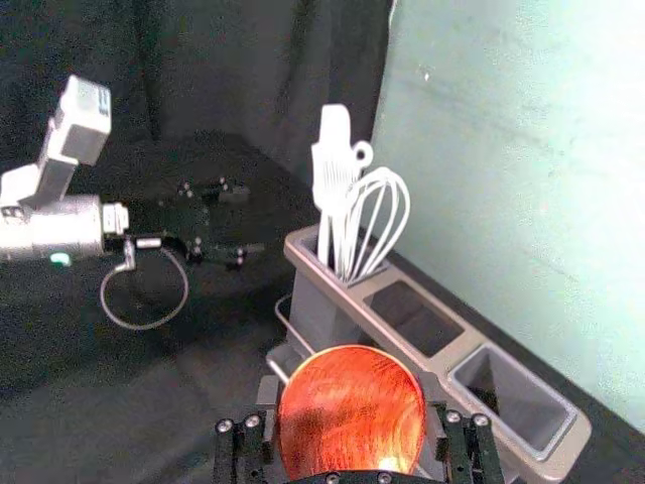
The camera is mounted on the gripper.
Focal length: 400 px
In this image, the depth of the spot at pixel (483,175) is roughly 77.5cm.
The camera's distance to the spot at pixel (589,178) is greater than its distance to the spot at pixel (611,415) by 20.8cm.
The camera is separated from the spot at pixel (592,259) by 67.5cm.
